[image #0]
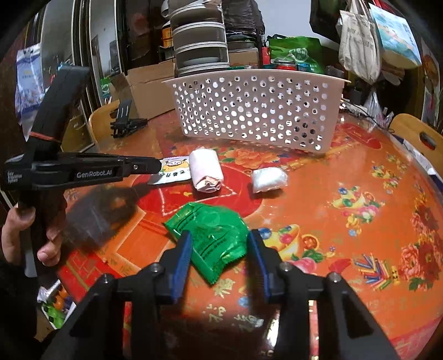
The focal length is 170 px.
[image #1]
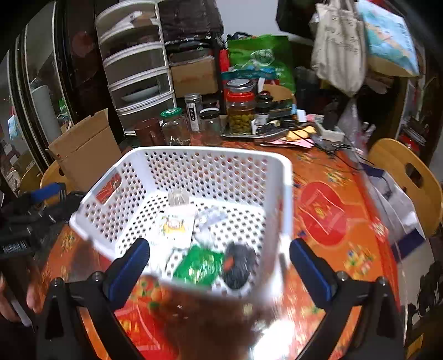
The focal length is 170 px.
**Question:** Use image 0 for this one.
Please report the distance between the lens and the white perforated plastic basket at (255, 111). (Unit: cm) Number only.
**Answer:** 22.0

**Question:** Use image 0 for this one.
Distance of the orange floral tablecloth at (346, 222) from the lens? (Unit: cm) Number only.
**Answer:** 13.5

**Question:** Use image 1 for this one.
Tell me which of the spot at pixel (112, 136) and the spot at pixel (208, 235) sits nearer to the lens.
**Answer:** spot at pixel (208, 235)

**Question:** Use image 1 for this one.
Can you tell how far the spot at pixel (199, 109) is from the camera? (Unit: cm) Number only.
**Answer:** 54.5

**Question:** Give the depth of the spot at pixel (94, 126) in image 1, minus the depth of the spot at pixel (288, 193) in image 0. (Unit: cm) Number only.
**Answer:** 22.8

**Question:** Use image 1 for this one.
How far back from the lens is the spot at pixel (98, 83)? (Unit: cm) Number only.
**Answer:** 77.2

